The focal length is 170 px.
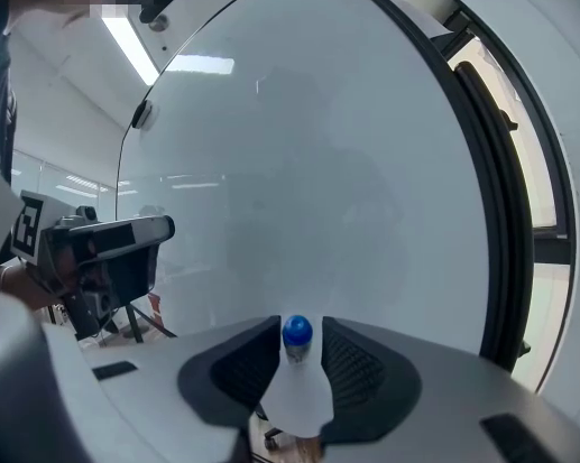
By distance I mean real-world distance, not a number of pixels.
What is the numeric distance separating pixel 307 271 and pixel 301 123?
5.94 inches

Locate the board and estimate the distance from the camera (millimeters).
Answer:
[310, 149], 155 millimeters

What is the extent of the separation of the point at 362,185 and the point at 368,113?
68 millimetres

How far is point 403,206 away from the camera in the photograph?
11.7 centimetres

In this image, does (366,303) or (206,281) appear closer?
(366,303)

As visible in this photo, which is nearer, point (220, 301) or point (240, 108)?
point (240, 108)

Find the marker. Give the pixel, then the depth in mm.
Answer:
(297,333), 94 mm

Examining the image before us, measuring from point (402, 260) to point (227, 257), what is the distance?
0.200m

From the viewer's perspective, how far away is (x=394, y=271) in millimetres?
123

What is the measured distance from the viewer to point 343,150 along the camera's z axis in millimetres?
139

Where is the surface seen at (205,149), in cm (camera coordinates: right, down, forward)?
(-13.2, -12.7, 23.7)

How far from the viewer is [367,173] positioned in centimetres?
13.0

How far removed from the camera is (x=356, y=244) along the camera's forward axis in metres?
0.138

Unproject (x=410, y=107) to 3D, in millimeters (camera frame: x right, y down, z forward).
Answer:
(102, -109, 107)

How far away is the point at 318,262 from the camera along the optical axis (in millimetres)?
156

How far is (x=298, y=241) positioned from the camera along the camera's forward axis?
0.164 metres

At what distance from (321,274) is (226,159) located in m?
0.189

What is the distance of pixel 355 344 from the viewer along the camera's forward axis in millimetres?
65

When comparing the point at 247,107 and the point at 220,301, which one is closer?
the point at 247,107
